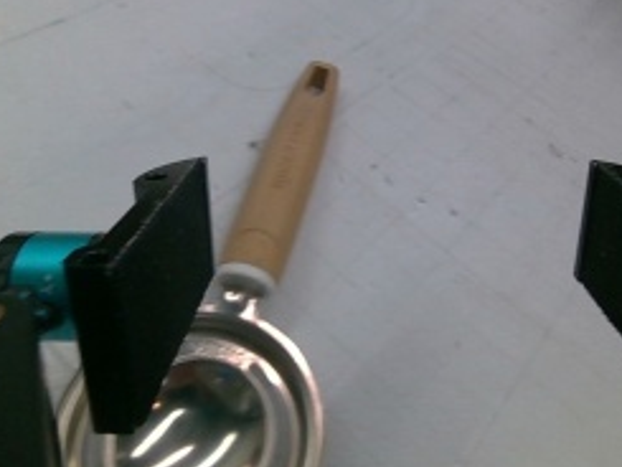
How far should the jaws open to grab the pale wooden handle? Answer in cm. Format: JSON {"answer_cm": 2.0}
